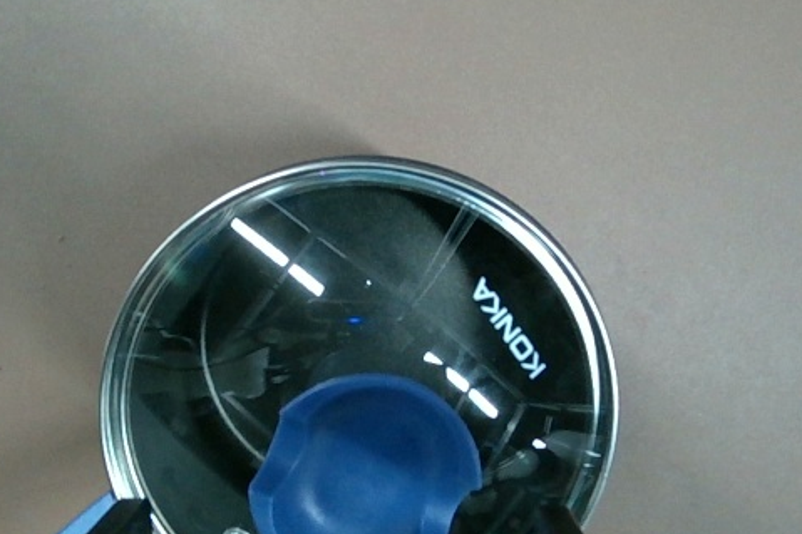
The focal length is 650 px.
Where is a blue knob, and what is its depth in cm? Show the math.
Position in the image: (367, 474)
Edge pixels: (270, 443), (452, 519)
Size in pixels = √((452 - 270)² + (519 - 443)²) = 197 px
Actual size ≈ 5.3 cm
Depth = focal length · actual size / size in pixels = 650 · 5.3 / 197 = 17.5 cm
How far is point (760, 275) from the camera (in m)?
0.300
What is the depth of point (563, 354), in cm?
21.4
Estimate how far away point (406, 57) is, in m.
0.276
